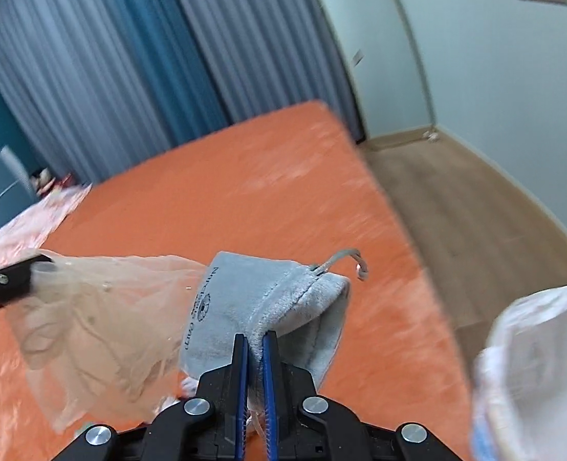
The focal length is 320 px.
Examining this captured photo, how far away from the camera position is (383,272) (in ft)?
1.47

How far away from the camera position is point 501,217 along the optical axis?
1133 mm

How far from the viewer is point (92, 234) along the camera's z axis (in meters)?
1.03

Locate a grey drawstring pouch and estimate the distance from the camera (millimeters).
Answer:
[255,296], 143 millimeters

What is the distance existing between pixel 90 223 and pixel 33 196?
1.15 m

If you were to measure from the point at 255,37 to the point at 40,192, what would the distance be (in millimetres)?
1911

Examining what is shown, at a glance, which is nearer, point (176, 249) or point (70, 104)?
point (176, 249)

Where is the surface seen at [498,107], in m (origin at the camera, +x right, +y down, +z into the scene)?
(0.985, -0.585, 1.130)

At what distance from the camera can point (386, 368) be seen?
0.32 meters

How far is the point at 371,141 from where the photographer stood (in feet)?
6.73

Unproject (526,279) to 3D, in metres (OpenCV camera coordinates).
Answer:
(0.853, 0.140, 0.859)

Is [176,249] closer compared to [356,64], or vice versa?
[176,249]

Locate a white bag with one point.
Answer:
(562, 393)

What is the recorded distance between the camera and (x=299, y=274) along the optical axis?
148mm

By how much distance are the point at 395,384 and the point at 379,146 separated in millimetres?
1930

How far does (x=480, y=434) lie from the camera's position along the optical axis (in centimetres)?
20.1

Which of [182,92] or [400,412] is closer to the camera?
[400,412]

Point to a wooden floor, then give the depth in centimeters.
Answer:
(459, 198), 132.4 centimeters

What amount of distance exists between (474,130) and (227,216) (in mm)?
1454

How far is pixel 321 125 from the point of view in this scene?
1.11 metres
